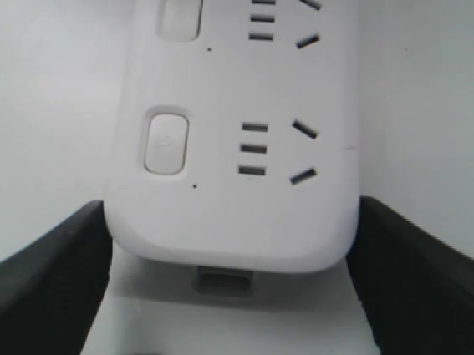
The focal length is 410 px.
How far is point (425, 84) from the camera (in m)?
0.153
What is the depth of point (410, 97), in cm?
15.2
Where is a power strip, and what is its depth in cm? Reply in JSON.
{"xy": [234, 173], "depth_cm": 10.3}
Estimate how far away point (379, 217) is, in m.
0.102
